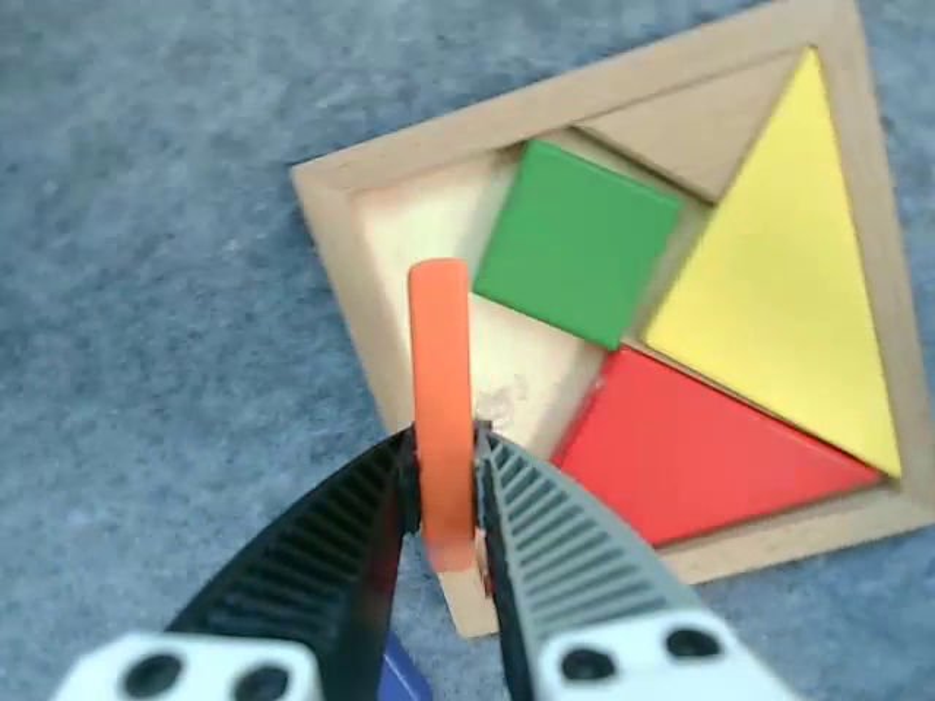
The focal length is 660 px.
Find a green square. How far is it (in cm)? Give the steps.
Location: (579, 234)
Endpoints: (542, 320), (606, 169)
Size in pixels = √((606 − 542)² + (320 − 169)²) = 164 px
Actual size ≈ 3.4 cm
Depth = focal length × actual size ÷ size in pixels = 660 × 3.4 ÷ 164 = 13.7 cm
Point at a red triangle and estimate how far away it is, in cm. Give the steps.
Location: (687, 460)
Endpoints: (681, 538), (747, 406)
Size in pixels = √((747 − 681)² + (538 − 406)²) = 148 px
Actual size ≈ 3.5 cm
Depth = focal length × actual size ÷ size in pixels = 660 × 3.5 ÷ 148 = 15.6 cm
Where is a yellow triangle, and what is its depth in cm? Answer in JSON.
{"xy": [764, 310], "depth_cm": 14.2}
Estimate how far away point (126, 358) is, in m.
0.160
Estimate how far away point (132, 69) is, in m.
0.147
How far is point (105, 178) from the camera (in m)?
0.152
